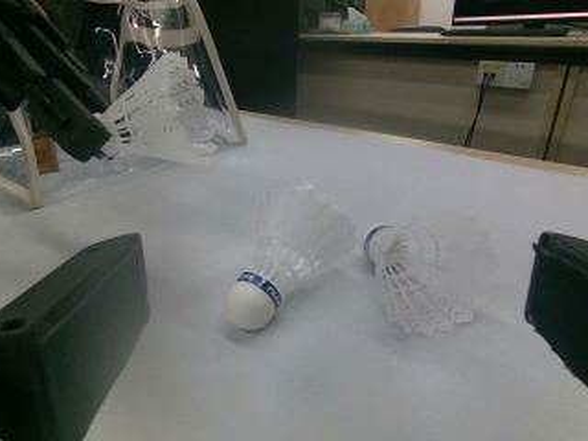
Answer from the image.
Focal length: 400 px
Depth reading at the white feather shuttlecock at pixel <158, 109>? 0.210 m
Width across the white feather shuttlecock at pixel <158, 109>, please. 0.049 m
